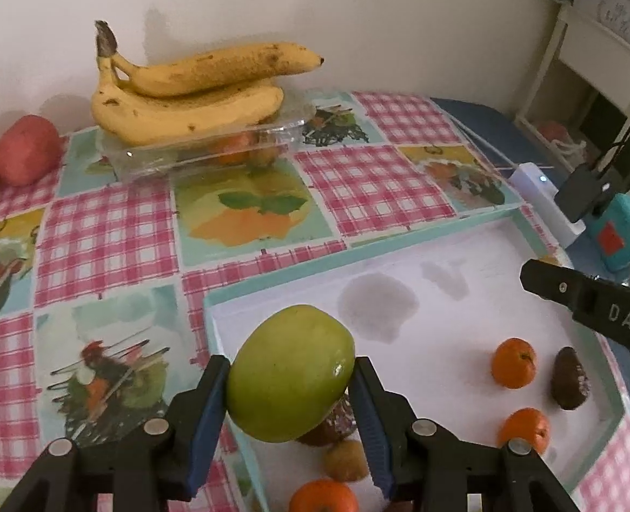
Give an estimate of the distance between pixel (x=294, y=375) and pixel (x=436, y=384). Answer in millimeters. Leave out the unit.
139
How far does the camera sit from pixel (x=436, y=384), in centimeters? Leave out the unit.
19.2
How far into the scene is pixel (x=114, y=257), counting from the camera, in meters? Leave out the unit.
0.206
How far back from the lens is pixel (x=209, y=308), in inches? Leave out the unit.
6.9
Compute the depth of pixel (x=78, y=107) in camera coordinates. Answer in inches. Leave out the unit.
11.2
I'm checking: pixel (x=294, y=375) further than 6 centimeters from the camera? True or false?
True
